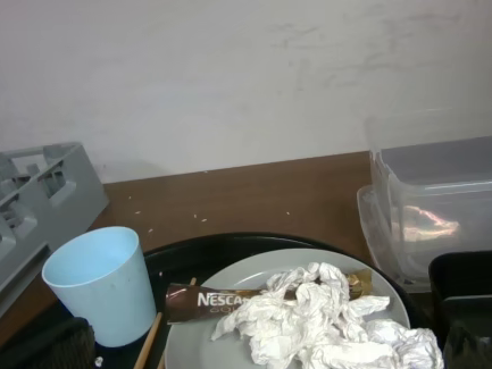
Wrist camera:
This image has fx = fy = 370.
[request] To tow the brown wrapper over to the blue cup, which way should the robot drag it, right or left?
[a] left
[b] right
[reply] a
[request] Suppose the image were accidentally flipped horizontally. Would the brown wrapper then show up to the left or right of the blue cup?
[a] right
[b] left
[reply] b
